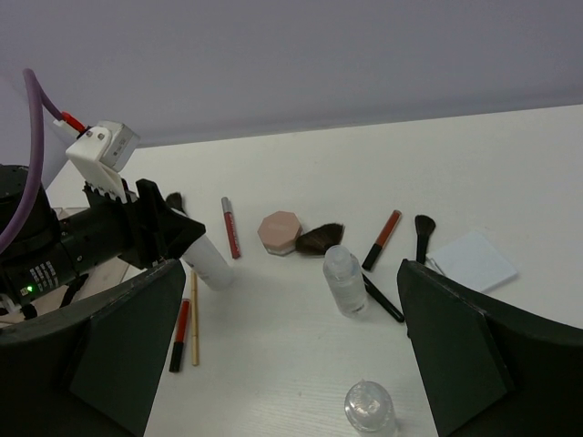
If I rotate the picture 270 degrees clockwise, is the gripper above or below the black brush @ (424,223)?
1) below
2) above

1)

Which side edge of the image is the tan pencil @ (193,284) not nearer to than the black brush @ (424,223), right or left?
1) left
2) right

2)

